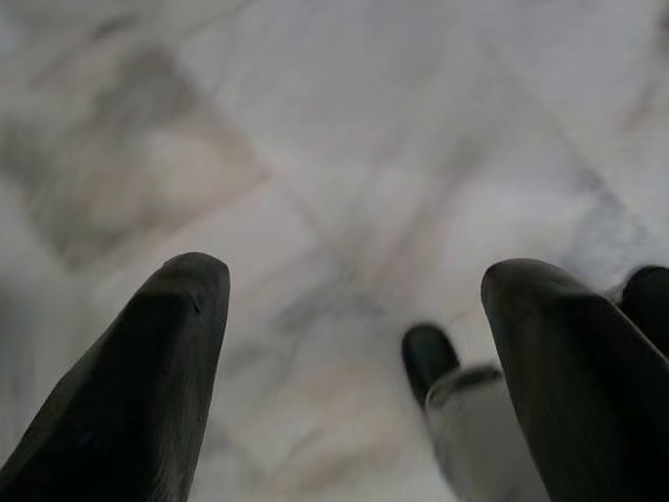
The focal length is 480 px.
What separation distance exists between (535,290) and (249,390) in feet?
2.02

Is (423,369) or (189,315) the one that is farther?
(423,369)

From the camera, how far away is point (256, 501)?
0.66 metres

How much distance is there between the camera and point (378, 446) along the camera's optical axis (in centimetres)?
64.2

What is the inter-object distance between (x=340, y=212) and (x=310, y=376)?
0.22 meters

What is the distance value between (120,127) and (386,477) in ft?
1.97

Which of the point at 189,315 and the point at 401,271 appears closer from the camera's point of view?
the point at 189,315

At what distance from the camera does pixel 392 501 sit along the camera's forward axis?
0.64 metres

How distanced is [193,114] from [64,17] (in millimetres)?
330

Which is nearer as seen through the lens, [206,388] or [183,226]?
[206,388]

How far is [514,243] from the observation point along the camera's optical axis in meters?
0.63

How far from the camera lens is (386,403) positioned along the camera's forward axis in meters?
0.64

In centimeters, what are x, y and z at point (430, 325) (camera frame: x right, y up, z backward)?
(12.6, -9.8, -63.5)

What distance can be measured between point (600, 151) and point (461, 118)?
18.3 centimetres

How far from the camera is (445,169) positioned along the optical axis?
63.2 cm

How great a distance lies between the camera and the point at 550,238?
2.057ft

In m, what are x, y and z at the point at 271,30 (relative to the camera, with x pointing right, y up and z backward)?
(-0.085, 0.298, -0.642)

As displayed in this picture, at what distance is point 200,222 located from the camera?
0.65 meters

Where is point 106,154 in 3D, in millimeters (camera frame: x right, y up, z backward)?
(-319, 134, -665)

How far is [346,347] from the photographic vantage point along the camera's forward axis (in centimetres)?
64.4

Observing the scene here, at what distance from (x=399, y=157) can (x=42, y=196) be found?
50.9 centimetres
